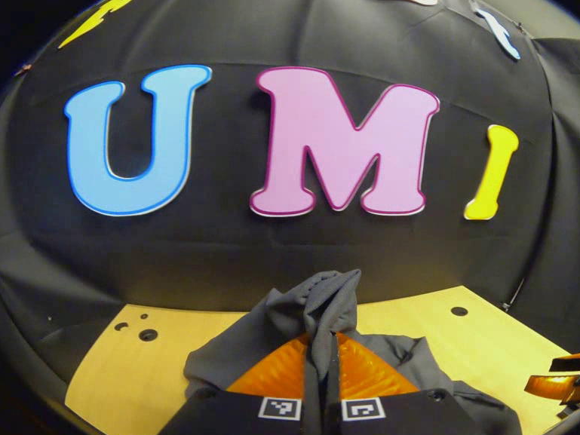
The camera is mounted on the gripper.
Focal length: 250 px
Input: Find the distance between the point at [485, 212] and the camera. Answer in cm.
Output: about 49.5 cm
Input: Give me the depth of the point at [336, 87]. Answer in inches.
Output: about 14.6 in
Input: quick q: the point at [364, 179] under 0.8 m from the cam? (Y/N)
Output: Y
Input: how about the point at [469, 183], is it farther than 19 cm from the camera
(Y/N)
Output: Y
